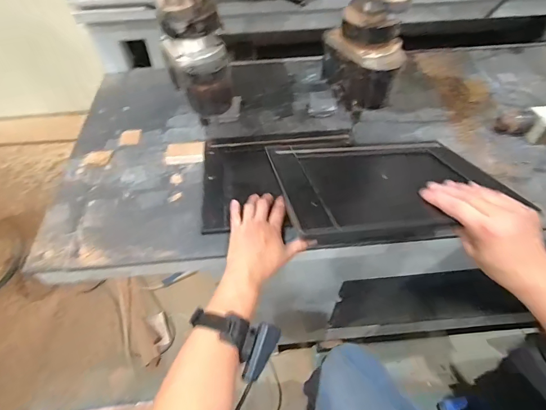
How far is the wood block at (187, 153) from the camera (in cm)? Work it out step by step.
Endpoints: (164, 155), (204, 151)
True size ≈ 7.5 cm
Size in the image = √((204 − 164)² + (155 − 151)²) = 40 px
Focal length ≈ 340 px
Distance from the camera = focal length × true size ÷ size in the image = 340 × 7.5 ÷ 40 = 63.8 cm
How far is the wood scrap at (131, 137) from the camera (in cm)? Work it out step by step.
Endpoints: (118, 138), (141, 136)
True size ≈ 4.5 cm
Size in the image = √((141 − 118)² + (138 − 136)²) = 23 px
Distance from the camera = focal length × true size ÷ size in the image = 340 × 4.5 ÷ 23 = 66.5 cm
